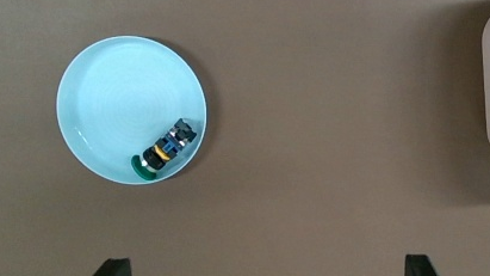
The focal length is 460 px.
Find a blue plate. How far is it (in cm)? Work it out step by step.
Location: (125, 90)
Edge pixels: (57, 109), (205, 109)
Size in pixels = 205 − 57 = 148 px
Actual size ≈ 18.2 cm
Depth = focal length × actual size / size in pixels = 460 × 18.2 / 148 = 56.6 cm
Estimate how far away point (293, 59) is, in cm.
56.6
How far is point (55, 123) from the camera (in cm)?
58.5
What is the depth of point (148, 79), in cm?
57.0
